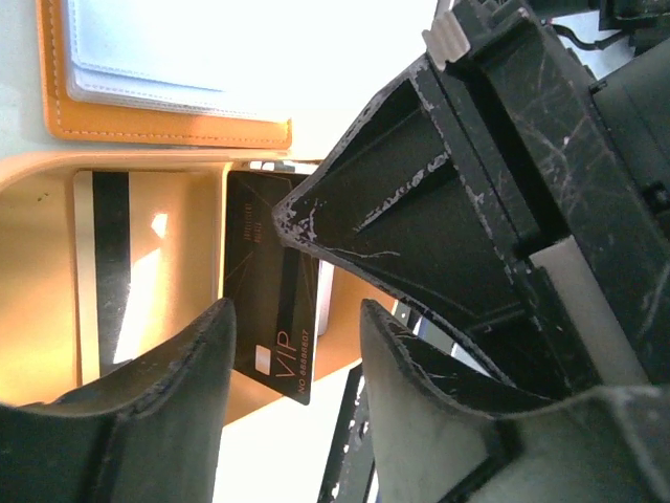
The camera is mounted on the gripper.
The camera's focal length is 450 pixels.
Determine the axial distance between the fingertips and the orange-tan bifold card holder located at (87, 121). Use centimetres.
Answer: About 4.9 centimetres
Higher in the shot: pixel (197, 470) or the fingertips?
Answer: The fingertips
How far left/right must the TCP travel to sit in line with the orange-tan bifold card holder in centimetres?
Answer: Left: 7.0 centimetres
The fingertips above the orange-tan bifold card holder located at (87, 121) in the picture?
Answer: No
